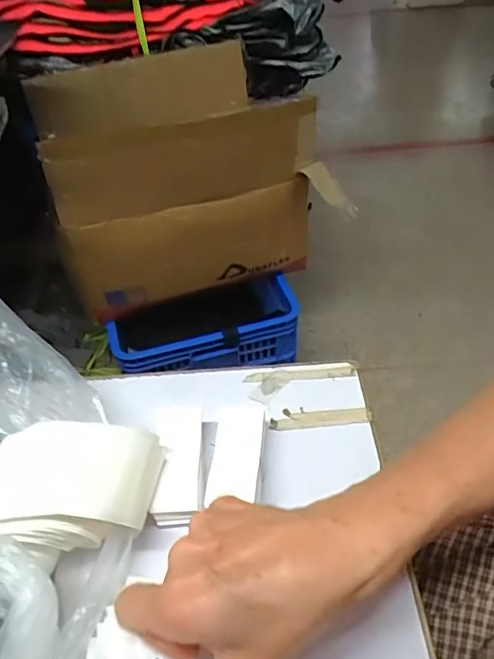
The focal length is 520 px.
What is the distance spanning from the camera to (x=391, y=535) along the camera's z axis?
244 mm

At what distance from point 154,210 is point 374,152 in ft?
4.60

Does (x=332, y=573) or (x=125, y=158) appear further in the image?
(x=125, y=158)

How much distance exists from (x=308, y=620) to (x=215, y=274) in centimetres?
91.8

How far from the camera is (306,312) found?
146.1 centimetres

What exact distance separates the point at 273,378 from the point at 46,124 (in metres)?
1.04

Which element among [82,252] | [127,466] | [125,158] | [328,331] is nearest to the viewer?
[127,466]

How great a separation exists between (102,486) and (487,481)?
207mm

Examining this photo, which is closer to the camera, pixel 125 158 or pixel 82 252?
pixel 125 158

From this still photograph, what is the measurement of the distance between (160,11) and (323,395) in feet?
3.95

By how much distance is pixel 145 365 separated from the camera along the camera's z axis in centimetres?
106.9

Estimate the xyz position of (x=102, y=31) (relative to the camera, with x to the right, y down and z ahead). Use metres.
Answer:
(-0.352, -0.722, 1.266)

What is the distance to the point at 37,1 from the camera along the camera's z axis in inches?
48.80

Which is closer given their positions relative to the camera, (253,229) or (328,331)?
(253,229)

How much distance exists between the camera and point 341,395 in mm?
410

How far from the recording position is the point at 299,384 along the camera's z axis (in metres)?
0.42

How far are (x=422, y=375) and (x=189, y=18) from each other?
3.494 ft

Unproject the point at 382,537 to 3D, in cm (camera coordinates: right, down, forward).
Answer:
(6.4, 9.7, 24.4)

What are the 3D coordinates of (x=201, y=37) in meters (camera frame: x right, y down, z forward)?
(-0.109, -0.692, 1.237)

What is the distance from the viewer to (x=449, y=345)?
151.1cm

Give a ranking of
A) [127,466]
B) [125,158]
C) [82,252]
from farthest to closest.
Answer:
[82,252], [125,158], [127,466]

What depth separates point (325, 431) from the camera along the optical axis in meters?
0.39

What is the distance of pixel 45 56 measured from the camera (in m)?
1.28
